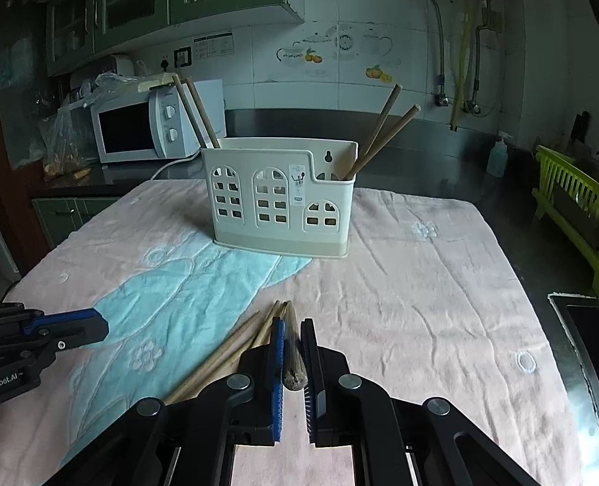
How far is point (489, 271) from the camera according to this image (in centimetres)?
35.6

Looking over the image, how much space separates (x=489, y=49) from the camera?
72.2 centimetres

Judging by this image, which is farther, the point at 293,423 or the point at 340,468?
the point at 293,423

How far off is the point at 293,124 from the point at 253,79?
24.7cm

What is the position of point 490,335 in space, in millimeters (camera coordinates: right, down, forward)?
(215, 100, 259)

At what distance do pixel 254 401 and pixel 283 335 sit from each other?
0.040 metres

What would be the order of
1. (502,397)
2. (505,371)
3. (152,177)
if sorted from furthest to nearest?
1. (152,177)
2. (505,371)
3. (502,397)

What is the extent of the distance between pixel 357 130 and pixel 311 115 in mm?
182

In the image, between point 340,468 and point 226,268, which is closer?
point 340,468

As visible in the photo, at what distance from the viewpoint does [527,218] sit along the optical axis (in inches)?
21.98

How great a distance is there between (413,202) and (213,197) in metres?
0.384

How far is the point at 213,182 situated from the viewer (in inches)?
14.30

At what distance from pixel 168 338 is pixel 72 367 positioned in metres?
0.121

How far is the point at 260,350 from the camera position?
9.6cm

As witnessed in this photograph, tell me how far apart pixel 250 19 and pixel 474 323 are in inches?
41.33

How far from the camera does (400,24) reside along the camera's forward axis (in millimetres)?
780

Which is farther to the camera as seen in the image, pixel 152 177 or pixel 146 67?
pixel 146 67

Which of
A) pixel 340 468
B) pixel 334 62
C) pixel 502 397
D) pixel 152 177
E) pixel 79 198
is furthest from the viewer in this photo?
pixel 334 62

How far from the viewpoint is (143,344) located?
0.842 ft

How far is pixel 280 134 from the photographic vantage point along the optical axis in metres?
1.089

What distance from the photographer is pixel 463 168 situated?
863mm

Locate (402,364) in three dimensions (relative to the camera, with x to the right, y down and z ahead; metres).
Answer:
(0.098, 0.113, 0.241)

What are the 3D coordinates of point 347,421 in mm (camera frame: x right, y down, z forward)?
(13, 48, 67)
